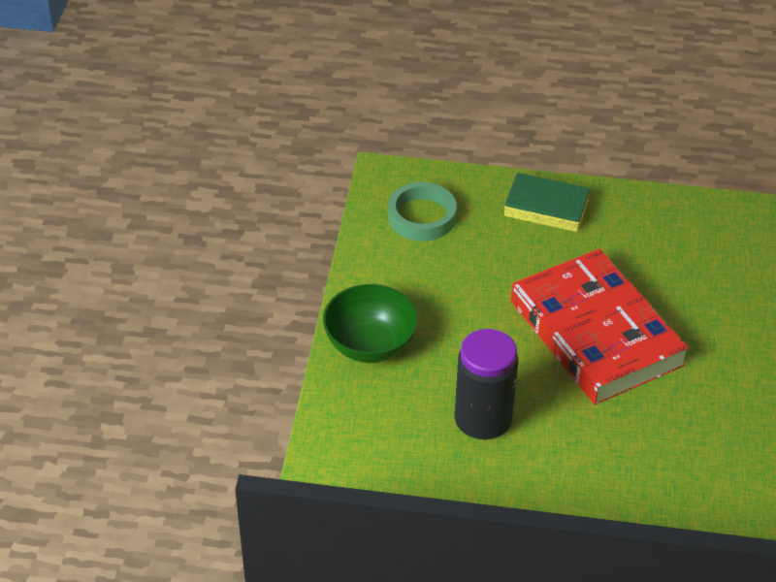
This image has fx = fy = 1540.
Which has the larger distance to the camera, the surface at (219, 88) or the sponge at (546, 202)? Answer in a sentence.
For the surface at (219, 88) versus the sponge at (546, 202), the deeper object is the surface at (219, 88).
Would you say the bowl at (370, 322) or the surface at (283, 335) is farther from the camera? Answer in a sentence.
Between the surface at (283, 335) and the bowl at (370, 322), the one that lies farther from the camera is the surface at (283, 335).
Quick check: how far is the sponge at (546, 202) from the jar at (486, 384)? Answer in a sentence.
The jar at (486, 384) lies at a distance from the sponge at (546, 202) of about 0.43 metres.
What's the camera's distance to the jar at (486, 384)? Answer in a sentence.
The image puts the jar at (486, 384) at a depth of 1.83 metres.
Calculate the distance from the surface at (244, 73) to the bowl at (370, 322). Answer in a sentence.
The estimated distance from the bowl at (370, 322) to the surface at (244, 73) is 1.79 metres.
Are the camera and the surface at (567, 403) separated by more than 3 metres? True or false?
False
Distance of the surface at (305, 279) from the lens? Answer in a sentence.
Seen from the camera, the surface at (305, 279) lies at a depth of 3.24 metres.
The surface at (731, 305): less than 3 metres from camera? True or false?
True
